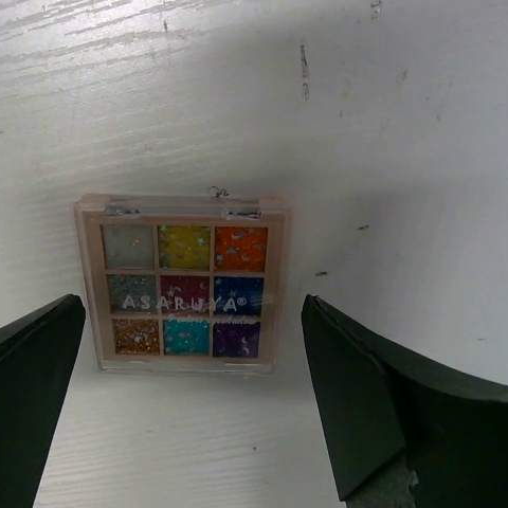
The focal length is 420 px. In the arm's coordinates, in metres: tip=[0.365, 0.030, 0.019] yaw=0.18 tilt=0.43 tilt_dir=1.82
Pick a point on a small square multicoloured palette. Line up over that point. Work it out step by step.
Small square multicoloured palette: at (183, 283)
Where the gripper would land: (192, 302)
Offset right in the image ≈ -0.004 m
Offset up in the image ≈ 0.008 m
Image right, in the arm's axes = (cos(yaw), sin(yaw)) = (cos(0.18), sin(0.18)) = (0.984, 0.179)
Image up, in the arm's axes = (-sin(yaw), cos(yaw)) = (-0.179, 0.984)
Move = offset right × image right + offset up × image up = -0.004 × (0.984, 0.179) + 0.008 × (-0.179, 0.984) = (-0.005, 0.007) m
New position = tip + move = (0.365, 0.030) + (-0.005, 0.007) = (0.360, 0.037) m
Length of the move = √((-0.005)² + 0.007²) = 0.009 m
Already lined up (within 0.02 m)? 0.009 < 0.02, so yes
